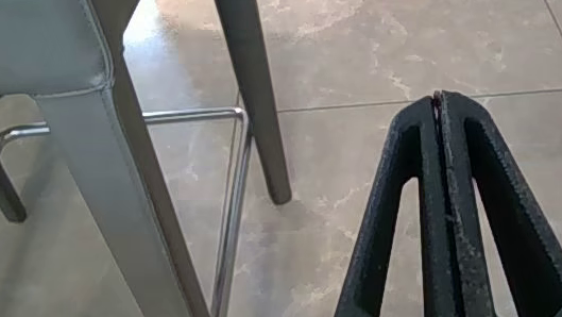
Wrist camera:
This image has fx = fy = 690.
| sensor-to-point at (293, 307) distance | 87.1 centimetres |
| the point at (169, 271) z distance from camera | 45.8 centimetres |
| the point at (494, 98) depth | 111.6 centimetres |
